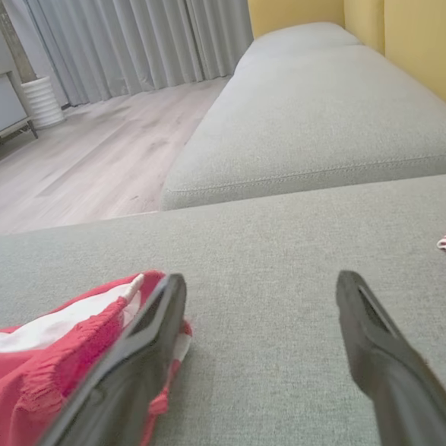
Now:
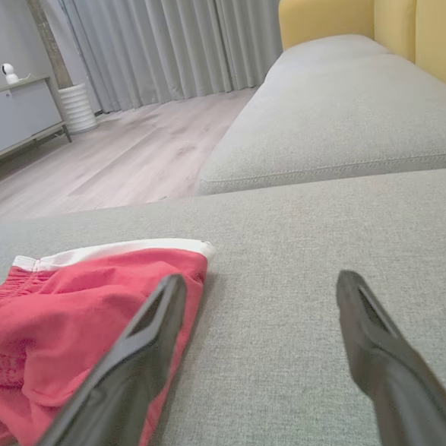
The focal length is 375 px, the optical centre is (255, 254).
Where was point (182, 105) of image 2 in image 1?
[153, 97]
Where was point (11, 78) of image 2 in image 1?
out of view
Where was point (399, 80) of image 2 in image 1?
[367, 76]
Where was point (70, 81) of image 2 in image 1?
[33, 74]
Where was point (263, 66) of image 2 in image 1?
[234, 54]
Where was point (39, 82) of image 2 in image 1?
[0, 77]
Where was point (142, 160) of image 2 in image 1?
[112, 157]
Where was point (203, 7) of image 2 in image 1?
out of view
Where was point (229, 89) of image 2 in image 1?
[201, 78]
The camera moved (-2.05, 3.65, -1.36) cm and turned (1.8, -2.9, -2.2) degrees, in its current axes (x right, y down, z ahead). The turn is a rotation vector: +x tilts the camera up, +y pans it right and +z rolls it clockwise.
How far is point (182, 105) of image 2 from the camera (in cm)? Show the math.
Same point in image 1: (153, 97)
Lens distortion: small
With the camera's turn undone = (153, 97) rotated by (-1.8, 2.9, 2.2) degrees = (180, 109)
Parallax in y = 109 - 105 = 4 px, too small to triangulate
Depth by eye ≈ 331.0 cm
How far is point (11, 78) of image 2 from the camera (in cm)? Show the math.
Same point in image 1: out of view, so can't triangulate
Depth by eye ≈ 254.1 cm
